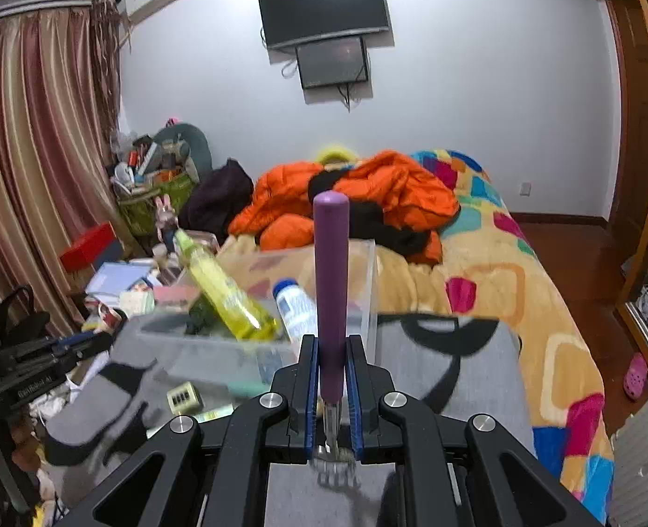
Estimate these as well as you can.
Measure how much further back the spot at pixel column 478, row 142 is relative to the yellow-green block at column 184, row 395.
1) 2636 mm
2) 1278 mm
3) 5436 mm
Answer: 2)
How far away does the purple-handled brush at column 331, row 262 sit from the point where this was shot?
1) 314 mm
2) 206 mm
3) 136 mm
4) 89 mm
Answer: 4)
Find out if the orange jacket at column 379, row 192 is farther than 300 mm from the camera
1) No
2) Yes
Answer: 2)
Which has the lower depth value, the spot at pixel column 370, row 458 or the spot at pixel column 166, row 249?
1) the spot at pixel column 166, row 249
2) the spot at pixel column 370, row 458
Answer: 2)
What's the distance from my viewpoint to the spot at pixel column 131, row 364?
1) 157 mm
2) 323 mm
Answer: 2)
